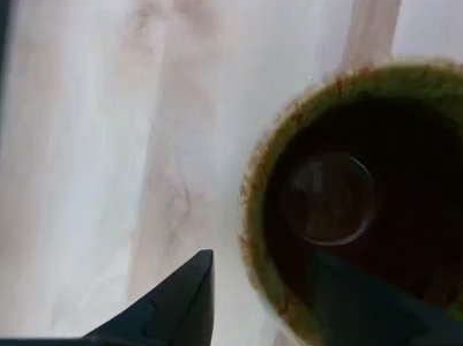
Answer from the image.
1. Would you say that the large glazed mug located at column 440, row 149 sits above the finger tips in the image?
yes
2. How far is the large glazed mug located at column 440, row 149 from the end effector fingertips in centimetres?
10.7 cm
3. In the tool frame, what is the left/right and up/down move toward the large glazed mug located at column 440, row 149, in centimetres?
right by 8.4 cm and up by 2.1 cm
